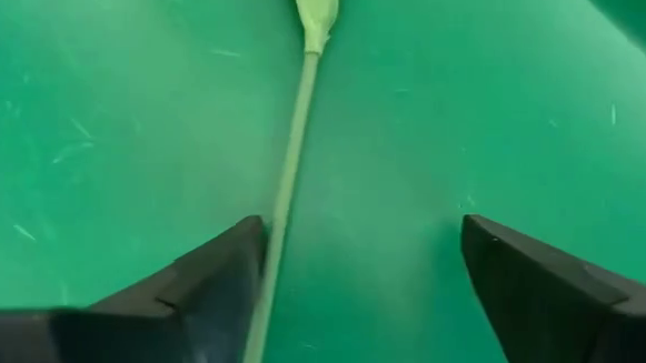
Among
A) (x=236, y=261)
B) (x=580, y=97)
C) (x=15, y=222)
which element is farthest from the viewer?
(x=580, y=97)

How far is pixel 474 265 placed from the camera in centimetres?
9.8

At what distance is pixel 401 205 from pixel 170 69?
3.58 inches

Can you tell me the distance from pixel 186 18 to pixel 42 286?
98mm

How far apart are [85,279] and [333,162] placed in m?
0.084

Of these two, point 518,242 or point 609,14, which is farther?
point 609,14

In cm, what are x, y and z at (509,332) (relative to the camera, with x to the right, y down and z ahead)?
(4.3, 3.5, 8.4)

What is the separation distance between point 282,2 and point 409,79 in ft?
0.177

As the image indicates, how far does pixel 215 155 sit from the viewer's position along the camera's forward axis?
11.7cm

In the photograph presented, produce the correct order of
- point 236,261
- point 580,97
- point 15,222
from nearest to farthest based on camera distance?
point 236,261 < point 15,222 < point 580,97

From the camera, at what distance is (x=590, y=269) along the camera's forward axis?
0.070 m

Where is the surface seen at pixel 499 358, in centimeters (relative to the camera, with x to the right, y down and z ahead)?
(5.4, 5.4, 11.0)

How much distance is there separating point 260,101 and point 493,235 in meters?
0.082

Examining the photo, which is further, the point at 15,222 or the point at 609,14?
the point at 609,14

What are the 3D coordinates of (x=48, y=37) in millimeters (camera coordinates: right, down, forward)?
(-95, -50, 123)

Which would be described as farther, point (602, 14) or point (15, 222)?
point (602, 14)

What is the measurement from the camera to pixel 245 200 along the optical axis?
11.5cm

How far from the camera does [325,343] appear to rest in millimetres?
110

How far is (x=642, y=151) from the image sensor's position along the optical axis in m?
0.128

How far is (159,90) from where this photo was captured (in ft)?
0.394

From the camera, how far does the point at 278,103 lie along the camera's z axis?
4.79 inches

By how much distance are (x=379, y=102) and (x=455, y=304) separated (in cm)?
7.1

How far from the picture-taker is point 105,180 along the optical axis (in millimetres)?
114
